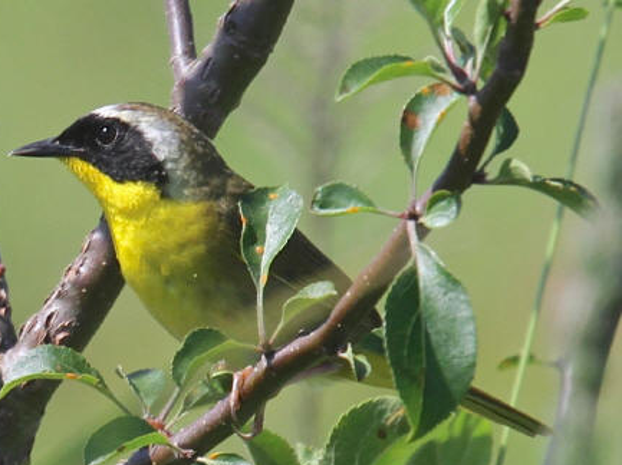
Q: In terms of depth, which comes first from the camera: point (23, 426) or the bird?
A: Point (23, 426)
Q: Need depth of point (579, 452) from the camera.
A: 6.3 inches
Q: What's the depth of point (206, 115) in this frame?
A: 11.5 inches
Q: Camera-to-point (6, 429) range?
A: 10.0 inches
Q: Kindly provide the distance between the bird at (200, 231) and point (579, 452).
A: 7.7 inches
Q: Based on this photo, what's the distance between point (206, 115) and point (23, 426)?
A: 2.6 inches
